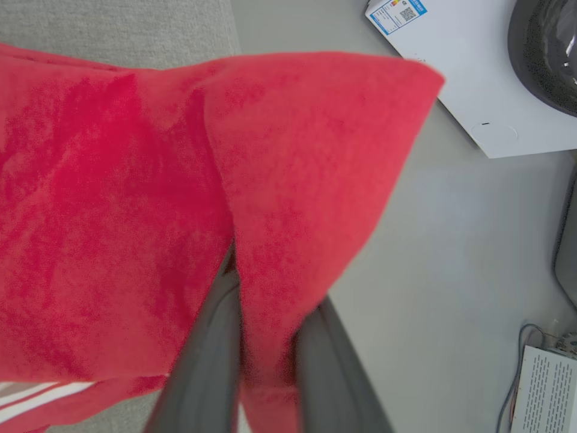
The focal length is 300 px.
What's the z-distance of the shirt at column 59, row 210 from the camera (centimeters)? A rough figure will do.
=> 12 cm
What's the z-distance of the point at column 113, row 243 from the camera (centimeters)? A rough figure will do.
=> 12 cm
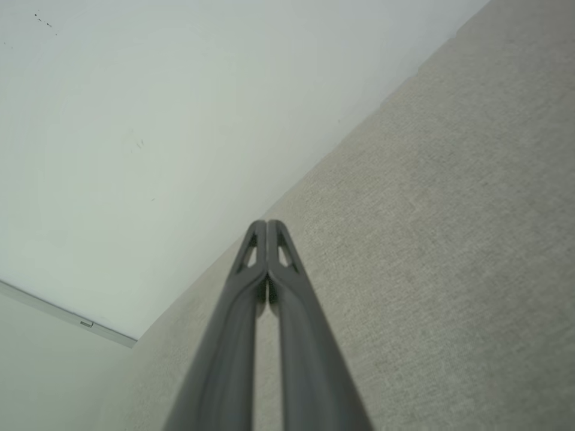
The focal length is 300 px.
What's the z-distance of the point at column 254, row 295 from the camera (centimeters)? A rough figure will do.
=> 8 cm
What's the z-distance of the point at column 104, row 66 from the camera (centimeters)? A rough figure will do.
=> 52 cm
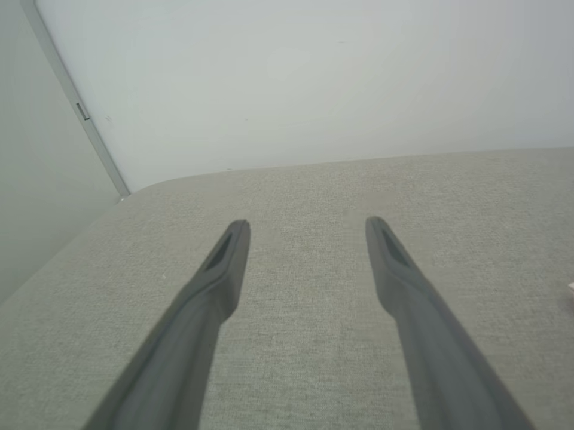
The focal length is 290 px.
What's the z-distance of the point at column 210, row 404 from the camera (centimeters)? A rough figure will do.
=> 19 cm
What's the z-distance of the point at column 279, row 240 from the camera (centimeters)? A rough figure will do.
=> 30 cm
